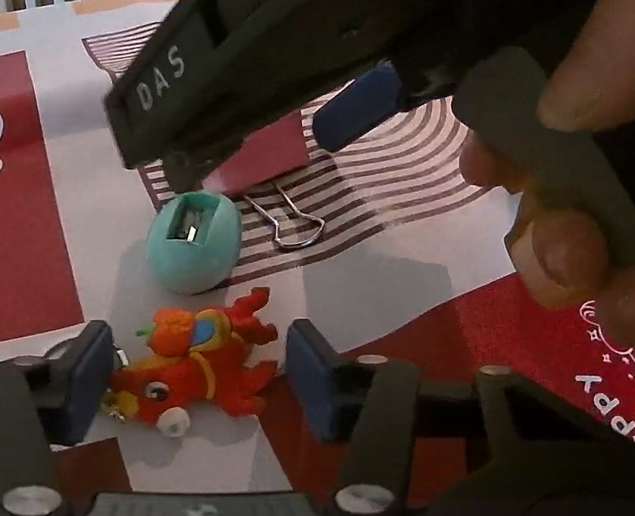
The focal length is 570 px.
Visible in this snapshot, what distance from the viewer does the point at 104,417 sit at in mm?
144

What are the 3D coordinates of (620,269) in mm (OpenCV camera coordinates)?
(61, 4, 101)

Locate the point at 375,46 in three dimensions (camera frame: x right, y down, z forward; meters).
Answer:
(0.013, -0.043, 0.112)

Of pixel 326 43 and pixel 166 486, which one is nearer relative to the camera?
pixel 326 43

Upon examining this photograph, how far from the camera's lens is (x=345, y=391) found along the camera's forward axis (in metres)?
0.108

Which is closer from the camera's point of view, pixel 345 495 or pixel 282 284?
pixel 345 495

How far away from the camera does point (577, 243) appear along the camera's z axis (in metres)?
0.099

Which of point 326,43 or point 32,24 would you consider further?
point 32,24

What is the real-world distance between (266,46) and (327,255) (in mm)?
112

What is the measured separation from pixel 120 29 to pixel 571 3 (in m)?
0.299

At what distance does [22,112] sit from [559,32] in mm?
216

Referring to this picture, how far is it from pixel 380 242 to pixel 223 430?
90mm

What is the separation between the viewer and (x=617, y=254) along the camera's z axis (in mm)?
101

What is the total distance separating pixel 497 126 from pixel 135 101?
0.261 ft

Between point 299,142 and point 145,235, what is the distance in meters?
0.072

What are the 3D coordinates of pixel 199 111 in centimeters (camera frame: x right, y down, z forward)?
(-2.4, -3.0, 11.1)

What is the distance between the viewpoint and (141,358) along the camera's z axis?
0.489ft

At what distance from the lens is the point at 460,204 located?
0.227 meters

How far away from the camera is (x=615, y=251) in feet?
0.331

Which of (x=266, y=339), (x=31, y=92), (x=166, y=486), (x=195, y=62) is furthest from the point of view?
(x=31, y=92)

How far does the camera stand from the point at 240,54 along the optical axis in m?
0.092

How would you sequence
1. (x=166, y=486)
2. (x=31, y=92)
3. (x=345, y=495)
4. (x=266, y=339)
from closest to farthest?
1. (x=345, y=495)
2. (x=166, y=486)
3. (x=266, y=339)
4. (x=31, y=92)

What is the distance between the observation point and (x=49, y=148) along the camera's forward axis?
217 mm
